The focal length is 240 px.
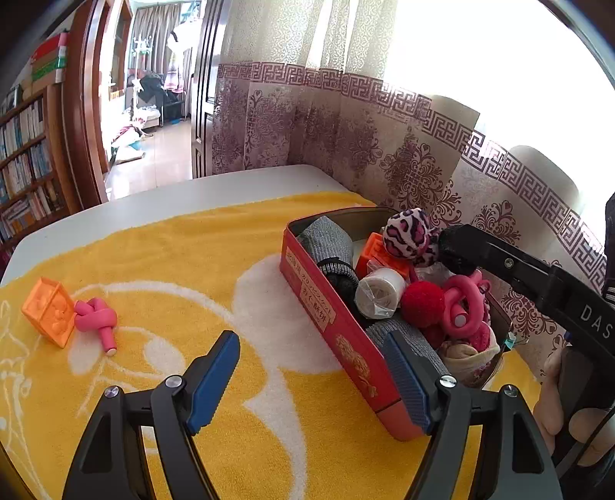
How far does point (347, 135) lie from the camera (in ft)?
1.333

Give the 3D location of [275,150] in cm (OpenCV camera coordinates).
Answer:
(-8.3, -27.4, 48.7)

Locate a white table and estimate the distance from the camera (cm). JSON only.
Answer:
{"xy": [162, 192], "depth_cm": 37.1}

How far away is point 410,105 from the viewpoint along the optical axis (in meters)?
0.305

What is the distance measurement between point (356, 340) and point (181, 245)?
0.806 ft

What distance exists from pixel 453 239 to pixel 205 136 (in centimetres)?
129.7

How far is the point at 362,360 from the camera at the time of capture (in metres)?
0.172

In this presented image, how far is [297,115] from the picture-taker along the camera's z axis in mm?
457

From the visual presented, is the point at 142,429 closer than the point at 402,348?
No

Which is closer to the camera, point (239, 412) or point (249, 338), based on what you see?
point (239, 412)

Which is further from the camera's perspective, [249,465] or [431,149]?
[431,149]

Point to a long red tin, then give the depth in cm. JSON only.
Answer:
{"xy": [338, 327], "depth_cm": 19.1}

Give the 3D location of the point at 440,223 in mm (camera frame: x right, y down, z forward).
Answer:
(194, -72, 313)

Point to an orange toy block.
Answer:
(50, 312)

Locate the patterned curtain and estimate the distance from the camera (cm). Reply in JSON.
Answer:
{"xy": [423, 169], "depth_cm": 38.2}

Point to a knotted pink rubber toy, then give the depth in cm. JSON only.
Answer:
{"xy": [463, 304], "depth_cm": 18.8}

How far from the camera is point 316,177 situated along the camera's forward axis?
0.501 meters

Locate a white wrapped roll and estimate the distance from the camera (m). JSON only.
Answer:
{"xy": [381, 292], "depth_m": 0.183}

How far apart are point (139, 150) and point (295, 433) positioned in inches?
136.63

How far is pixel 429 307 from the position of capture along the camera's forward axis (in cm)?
18.0

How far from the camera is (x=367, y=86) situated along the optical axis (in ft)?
0.992

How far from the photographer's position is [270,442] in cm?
14.4

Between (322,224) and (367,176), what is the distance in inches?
10.13
